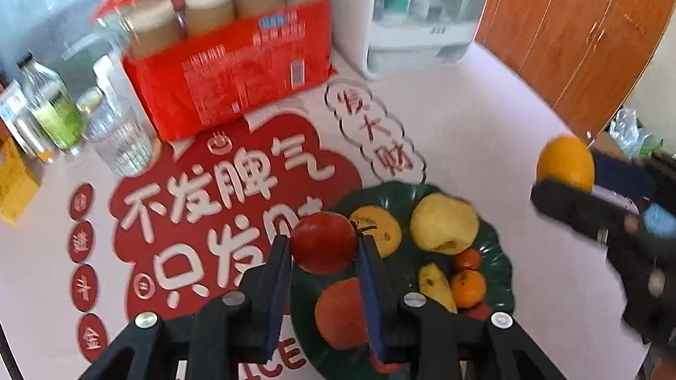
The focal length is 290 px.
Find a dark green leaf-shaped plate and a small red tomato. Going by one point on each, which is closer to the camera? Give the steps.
Dark green leaf-shaped plate: pixel (348, 370), depth ≈ 21.4 cm
Small red tomato: pixel (321, 242), depth ≈ 11.3 cm
Compare the depths: 11.3 < 21.4
Closer to the camera: small red tomato
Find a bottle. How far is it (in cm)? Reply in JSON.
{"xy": [427, 5], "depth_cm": 37.1}
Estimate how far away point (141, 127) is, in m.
0.353
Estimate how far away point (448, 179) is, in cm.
35.7
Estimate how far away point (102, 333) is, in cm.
22.5
